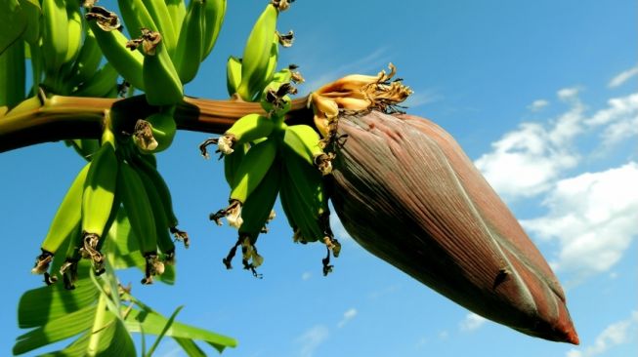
Edge to edge, how wide is the banana bunch at <271, 177>? Round it. approx. 10 cm
1 cm wide hole, the green banana at <99, 198> pass or not no
From the camera, how far is the green banana at <99, 198>? Round it. approx. 80 cm
